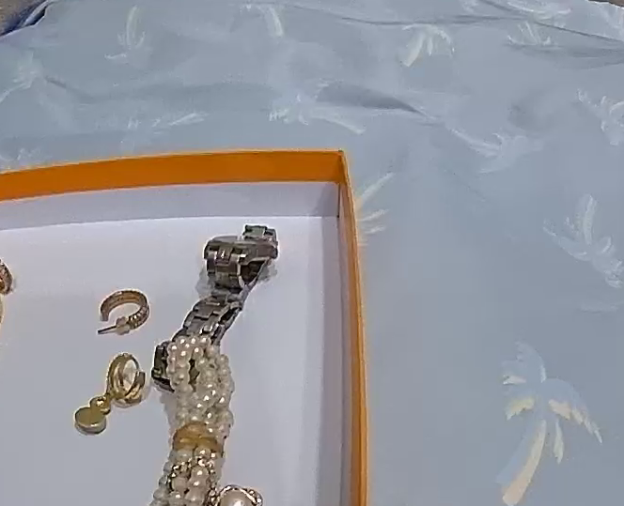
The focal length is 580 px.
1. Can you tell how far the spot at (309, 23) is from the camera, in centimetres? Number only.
34.7
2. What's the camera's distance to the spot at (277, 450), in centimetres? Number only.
15.6
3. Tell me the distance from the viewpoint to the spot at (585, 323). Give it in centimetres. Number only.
20.2
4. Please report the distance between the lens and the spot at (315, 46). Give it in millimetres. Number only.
339
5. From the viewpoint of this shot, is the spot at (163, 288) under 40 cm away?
Yep
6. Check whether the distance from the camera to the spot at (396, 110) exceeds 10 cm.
Yep
